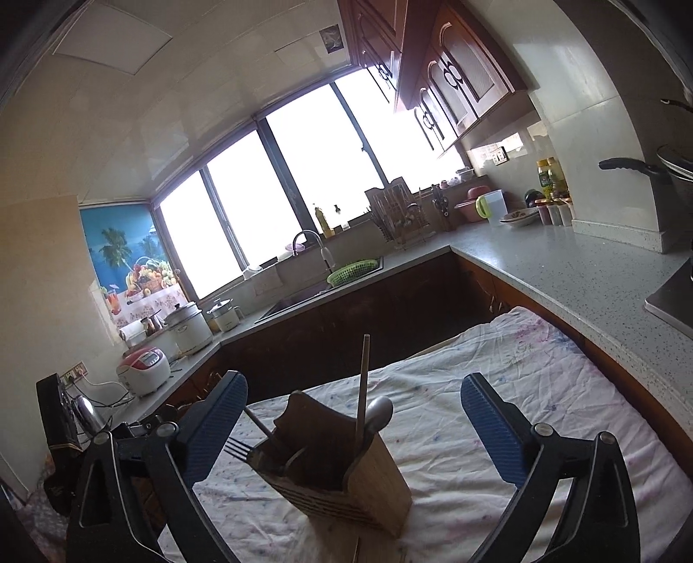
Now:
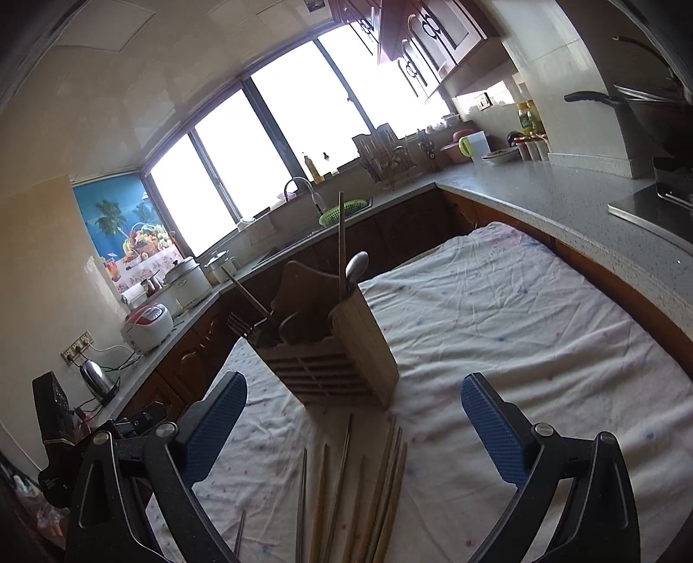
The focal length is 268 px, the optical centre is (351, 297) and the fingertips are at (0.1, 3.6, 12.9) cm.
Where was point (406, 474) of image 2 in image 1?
out of view
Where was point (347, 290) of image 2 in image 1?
[365, 439]
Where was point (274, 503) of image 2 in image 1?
out of view
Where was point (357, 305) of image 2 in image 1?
[374, 455]
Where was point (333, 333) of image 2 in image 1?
[348, 492]
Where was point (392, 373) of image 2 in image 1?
[405, 503]
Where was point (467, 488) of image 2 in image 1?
out of view
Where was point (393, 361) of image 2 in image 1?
[406, 489]
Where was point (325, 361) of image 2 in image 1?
[336, 505]
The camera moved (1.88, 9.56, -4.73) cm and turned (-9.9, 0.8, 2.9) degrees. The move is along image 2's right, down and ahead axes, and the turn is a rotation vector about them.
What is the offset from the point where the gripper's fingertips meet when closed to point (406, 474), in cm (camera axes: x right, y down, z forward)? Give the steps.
In image 1: out of view, so can't triangulate
Estimated depth ≈ 20.8 cm
Right of the camera ≈ 5.1 cm
Down from the camera ≈ 16.7 cm
From the fingertips = (right, down, depth) - fingertips = (5.1, 16.7, 20.8) - (0.1, 3.6, 12.9) = (5.0, 13.1, 7.9) cm
Would the fingertips close on that exact spot? no
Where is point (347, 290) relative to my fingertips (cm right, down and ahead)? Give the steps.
In image 1: (365, 439)
Lens distortion: too large to triangulate
Estimated depth ≈ 28.6 cm
Right of the camera = (x - centre x) · depth / focal length = (347 - 351) · 28.6 / 268 = -0.4 cm
Down from the camera = (y - centre y) · depth / focal length = (290 - 297) · 28.6 / 268 = -0.7 cm
From the fingertips = (right, down, depth) - fingertips = (-0.4, -0.7, 28.6) - (0.1, 3.6, 12.9) = (-0.5, -4.3, 15.7) cm
Would the fingertips close on that exact spot? no
